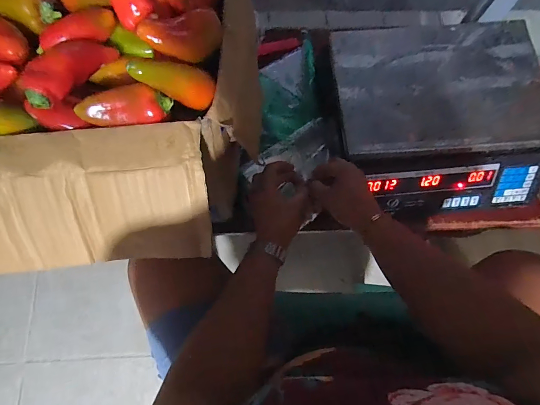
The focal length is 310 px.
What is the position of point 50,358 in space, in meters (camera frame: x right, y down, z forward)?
(-0.643, 0.454, 0.865)

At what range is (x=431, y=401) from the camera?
0.679ft

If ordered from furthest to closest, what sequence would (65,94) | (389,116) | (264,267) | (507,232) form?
(507,232) → (389,116) → (264,267) → (65,94)

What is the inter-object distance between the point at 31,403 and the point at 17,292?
0.31 meters

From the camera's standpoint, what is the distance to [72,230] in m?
0.27

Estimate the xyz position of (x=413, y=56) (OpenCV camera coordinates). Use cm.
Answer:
(23.4, -23.9, 52.1)

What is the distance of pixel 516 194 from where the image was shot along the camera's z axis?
21.30 inches

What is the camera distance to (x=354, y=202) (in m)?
0.41

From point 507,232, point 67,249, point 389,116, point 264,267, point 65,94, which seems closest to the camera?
point 65,94

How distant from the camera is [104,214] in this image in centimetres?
26.2

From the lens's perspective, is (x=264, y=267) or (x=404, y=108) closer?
(x=264, y=267)

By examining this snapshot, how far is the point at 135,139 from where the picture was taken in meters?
0.25

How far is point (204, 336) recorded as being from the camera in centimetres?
34.3

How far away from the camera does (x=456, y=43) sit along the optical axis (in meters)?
0.53

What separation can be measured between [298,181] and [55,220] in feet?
0.99

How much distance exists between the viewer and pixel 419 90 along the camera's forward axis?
1.639 feet

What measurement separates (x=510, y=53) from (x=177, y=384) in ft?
2.23

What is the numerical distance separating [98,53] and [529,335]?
0.47 meters

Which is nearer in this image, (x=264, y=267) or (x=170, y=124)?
(x=170, y=124)

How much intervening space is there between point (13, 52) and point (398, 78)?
1.627 ft

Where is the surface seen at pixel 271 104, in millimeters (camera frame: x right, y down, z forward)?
(1, -183, 586)

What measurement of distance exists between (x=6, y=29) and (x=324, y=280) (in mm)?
876

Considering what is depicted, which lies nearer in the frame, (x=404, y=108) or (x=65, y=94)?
(x=65, y=94)
